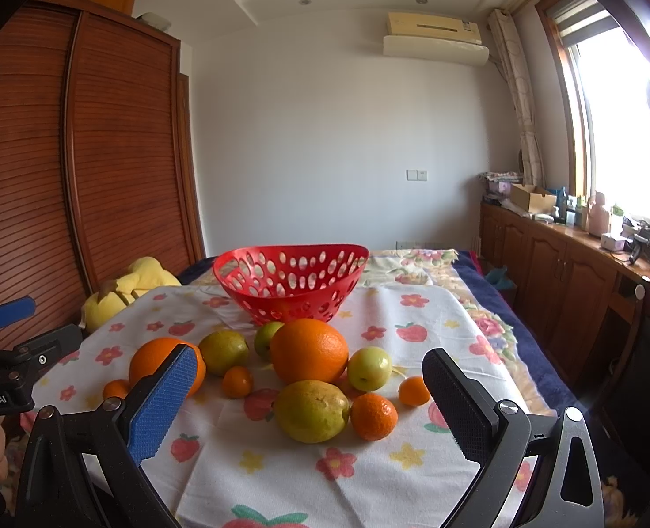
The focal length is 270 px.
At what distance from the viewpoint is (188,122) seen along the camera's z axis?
2.04 meters

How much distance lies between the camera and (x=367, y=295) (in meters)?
0.50

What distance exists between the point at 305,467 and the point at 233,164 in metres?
2.40

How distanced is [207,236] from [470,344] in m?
2.54

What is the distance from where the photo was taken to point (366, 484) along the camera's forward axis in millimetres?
169

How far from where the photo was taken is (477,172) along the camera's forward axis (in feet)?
6.40

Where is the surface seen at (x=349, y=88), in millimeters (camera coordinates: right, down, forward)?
(219, -1417, 1864)

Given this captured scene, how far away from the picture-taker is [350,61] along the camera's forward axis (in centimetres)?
177.3

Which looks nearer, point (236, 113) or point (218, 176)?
point (236, 113)

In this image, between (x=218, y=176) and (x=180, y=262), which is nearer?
(x=180, y=262)

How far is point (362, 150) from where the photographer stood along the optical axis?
6.684 feet

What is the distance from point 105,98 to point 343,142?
1.73m

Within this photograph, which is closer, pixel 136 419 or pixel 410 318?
pixel 136 419

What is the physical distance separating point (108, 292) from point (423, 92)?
238.5 centimetres

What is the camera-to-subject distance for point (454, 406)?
0.251 ft

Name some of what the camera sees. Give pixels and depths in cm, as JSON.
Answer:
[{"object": "pear", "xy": [310, 410], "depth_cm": 20.0}]

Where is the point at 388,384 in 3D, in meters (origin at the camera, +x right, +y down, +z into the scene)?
(0.075, 0.139, 0.287)

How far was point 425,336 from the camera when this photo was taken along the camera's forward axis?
371 mm
